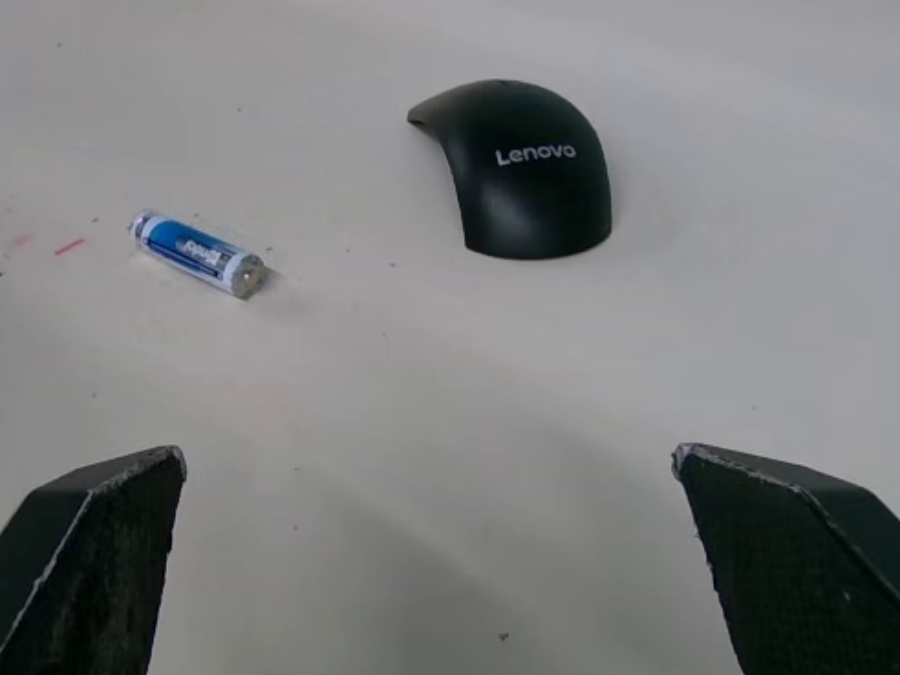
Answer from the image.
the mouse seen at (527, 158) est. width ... 5 centimetres
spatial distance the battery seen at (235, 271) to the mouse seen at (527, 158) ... 10 centimetres
